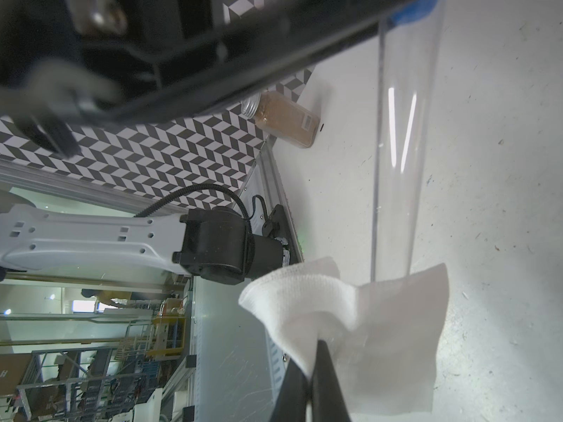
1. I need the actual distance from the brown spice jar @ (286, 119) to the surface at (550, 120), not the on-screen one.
About 284 millimetres.
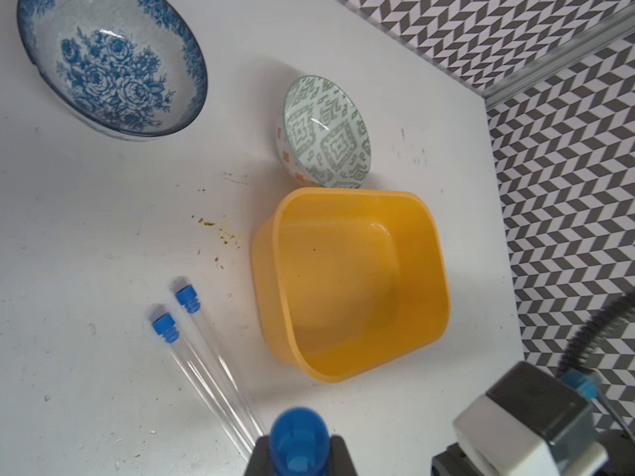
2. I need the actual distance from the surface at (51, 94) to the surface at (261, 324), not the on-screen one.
About 255 millimetres.
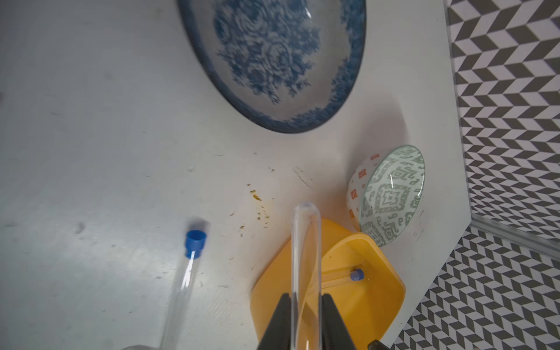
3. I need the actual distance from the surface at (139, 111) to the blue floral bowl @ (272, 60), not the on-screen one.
About 104 millimetres.
